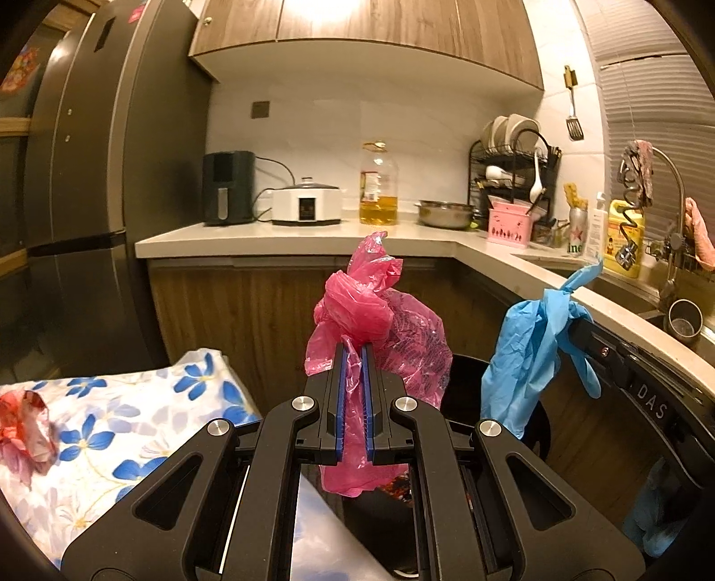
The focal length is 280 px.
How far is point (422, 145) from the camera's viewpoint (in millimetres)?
1174

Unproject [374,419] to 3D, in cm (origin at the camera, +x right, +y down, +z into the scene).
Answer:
(0.6, 3.9, 7.2)

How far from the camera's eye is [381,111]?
1106 mm

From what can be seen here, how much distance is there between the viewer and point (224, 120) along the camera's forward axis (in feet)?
3.392

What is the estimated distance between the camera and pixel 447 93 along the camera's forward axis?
108.6 centimetres

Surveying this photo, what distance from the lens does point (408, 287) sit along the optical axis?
0.788 m

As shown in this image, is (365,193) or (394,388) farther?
(365,193)

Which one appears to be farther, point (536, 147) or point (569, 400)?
point (536, 147)

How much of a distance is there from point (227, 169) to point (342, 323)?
1050 millimetres

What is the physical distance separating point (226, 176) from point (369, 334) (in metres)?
1.044

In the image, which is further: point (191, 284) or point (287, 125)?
point (287, 125)

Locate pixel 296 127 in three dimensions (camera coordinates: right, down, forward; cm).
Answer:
(-27.0, -72.8, 109.3)

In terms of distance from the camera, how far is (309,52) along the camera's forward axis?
0.785m

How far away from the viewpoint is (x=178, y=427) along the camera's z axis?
0.869ft

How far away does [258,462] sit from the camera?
5.1 cm

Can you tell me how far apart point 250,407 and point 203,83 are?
1337 mm

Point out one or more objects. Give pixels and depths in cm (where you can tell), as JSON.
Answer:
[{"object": "black trash bin", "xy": [465, 371], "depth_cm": 32.1}, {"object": "fridge", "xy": [90, 179]}, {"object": "blue-flowered cloth", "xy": [134, 416]}, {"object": "glove", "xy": [523, 349], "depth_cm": 14.3}, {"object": "crumpled pink plastic bag", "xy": [358, 313], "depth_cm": 11.8}, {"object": "red crumpled wrapper", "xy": [23, 425]}]

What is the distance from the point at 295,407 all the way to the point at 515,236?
0.868 meters
